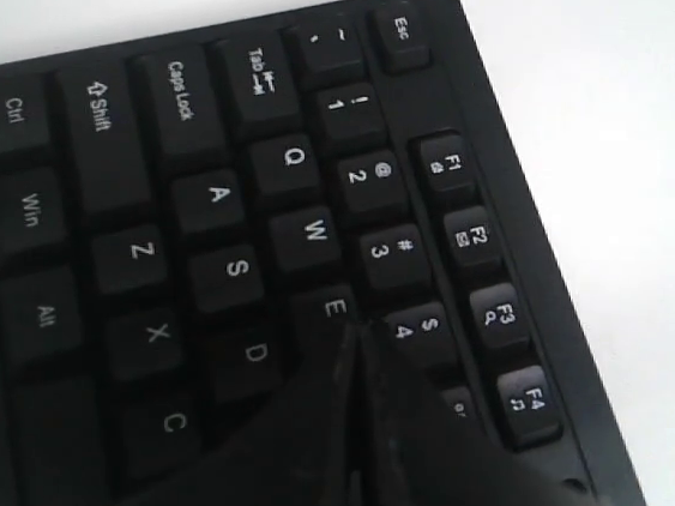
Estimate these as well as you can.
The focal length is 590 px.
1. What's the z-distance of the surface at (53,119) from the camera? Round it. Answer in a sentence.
It's roughly 14 cm from the lens.
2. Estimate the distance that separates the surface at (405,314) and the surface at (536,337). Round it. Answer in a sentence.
That's roughly 3 cm.
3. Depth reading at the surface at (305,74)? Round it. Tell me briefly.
Around 15 cm.
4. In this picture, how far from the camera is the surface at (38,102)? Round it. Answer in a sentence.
Its depth is about 14 cm.
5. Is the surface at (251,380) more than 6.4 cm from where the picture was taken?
yes
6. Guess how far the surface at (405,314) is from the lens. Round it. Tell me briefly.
Approximately 13 cm.
